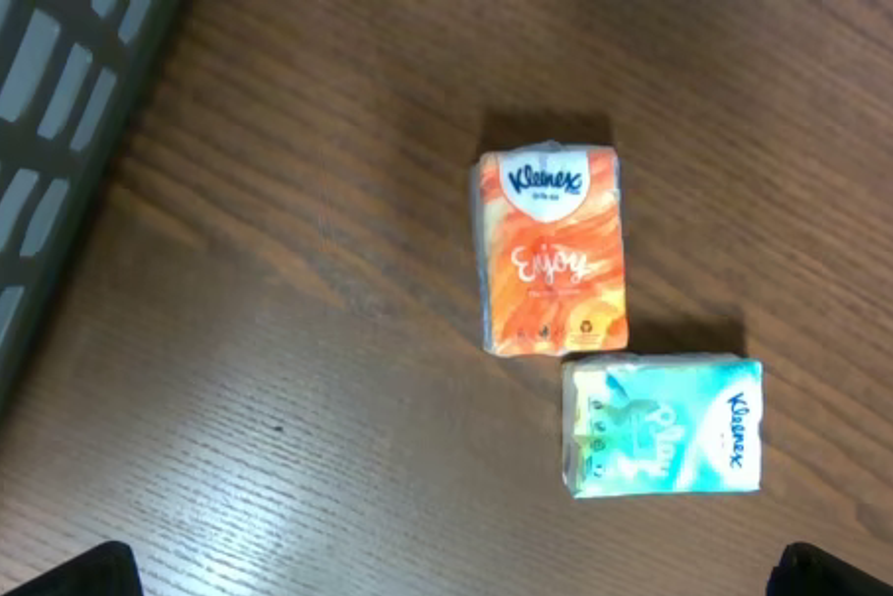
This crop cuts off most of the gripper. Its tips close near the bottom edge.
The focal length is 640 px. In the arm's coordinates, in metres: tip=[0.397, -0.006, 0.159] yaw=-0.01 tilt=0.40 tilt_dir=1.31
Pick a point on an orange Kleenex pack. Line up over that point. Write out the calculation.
Orange Kleenex pack: pixel (549, 250)
Spot straight below the gripper: (403, 410)
Error right in the image ≈ 0.051 m
Error up in the image ≈ 0.063 m
Image right, in the arm's axes = (cos(yaw), sin(yaw)) = (cos(-0.01), sin(-0.01)) = (1.000, -0.010)
Image up, in the arm's axes = (-sin(yaw), cos(yaw)) = (0.010, 1.000)
Move = error right * image right + error up * image up = 0.051 * (1.000, -0.010) + 0.063 * (0.010, 1.000) = (0.052, 0.062) m
Goal = tip + move = (0.397, -0.006) + (0.052, 0.062) = (0.449, 0.056) m
Distance to move = sqrt(0.052^2 + 0.062^2) = 0.081 m
Lined up before the move (within 0.02 m)? 0.081 >= 0.02, so no
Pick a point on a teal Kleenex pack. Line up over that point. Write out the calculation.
Teal Kleenex pack: pixel (661, 425)
Spot straight below the gripper: (403, 410)
Error right in the image ≈ 0.095 m
Error up in the image ≈ -0.001 m
Image right, in the arm's axes = (cos(yaw), sin(yaw)) = (cos(-0.01), sin(-0.01)) = (1.000, -0.010)
Image up, in the arm's axes = (-sin(yaw), cos(yaw)) = (0.010, 1.000)
Move = error right * image right + error up * image up = 0.095 * (1.000, -0.010) + (-0.001) * (0.010, 1.000) = (0.095, -0.002) m
Goal = tip + move = (0.397, -0.006) + (0.095, -0.002) = (0.492, -0.008) m
Distance to move = sqrt(0.095^2 + (-0.002)^2) = 0.095 m
Lined up before the move (within 0.02 m)? 0.095 >= 0.02, so no
